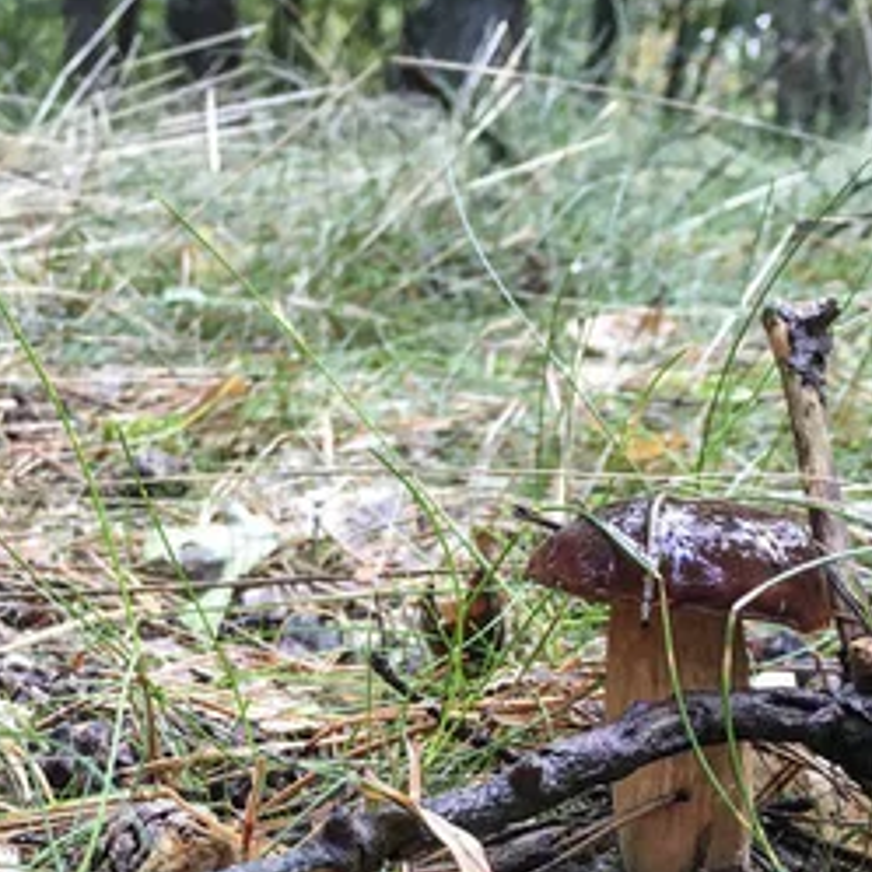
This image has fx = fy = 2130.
How much distance lies between the twig at (586, 768) and the small stick at (814, 439), point to point?
Approximately 3.2 in
How far is the brown mushroom cap at (691, 558) located from the mushroom at (684, 656)?
Approximately 1.2 in
Report the depth value at the brown mushroom cap.
Approximately 15.8 in
What's the overall length of the brown mushroom cap?
Approximately 2.2 in
